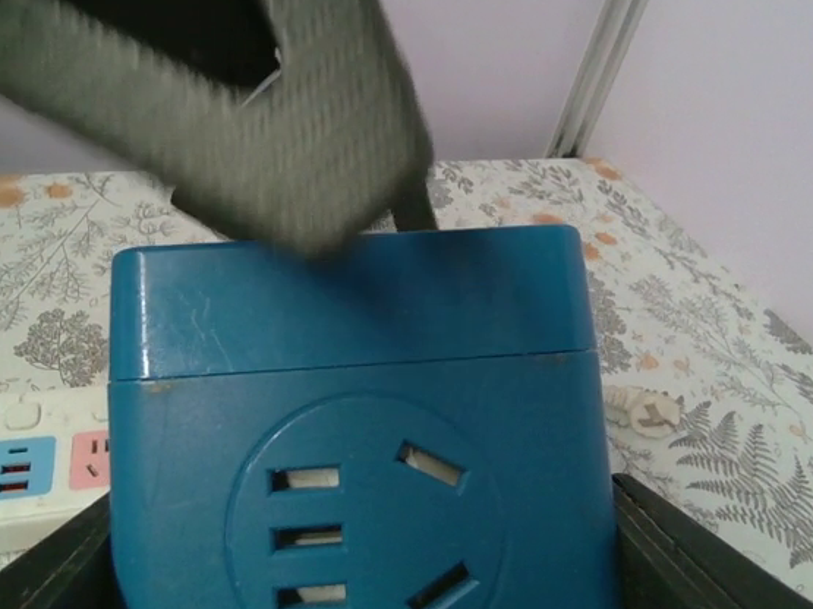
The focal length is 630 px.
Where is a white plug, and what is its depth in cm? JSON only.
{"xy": [28, 461], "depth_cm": 30.9}
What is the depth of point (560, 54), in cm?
69.9
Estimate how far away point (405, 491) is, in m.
0.07
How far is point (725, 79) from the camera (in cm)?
58.5
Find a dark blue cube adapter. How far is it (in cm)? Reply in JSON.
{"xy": [365, 494], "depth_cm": 6.9}
